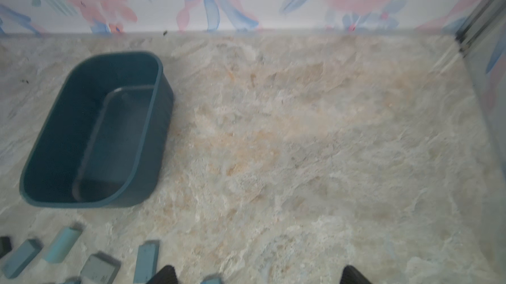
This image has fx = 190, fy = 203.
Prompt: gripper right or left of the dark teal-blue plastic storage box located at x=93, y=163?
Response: Right.

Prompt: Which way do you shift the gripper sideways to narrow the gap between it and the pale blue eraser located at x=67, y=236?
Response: Left.

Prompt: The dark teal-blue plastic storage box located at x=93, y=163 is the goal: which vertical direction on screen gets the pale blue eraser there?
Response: Up.

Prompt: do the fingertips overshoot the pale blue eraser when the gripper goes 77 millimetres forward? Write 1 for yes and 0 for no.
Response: 0

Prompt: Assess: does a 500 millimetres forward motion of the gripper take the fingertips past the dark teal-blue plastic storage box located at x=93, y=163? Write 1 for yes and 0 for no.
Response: 1

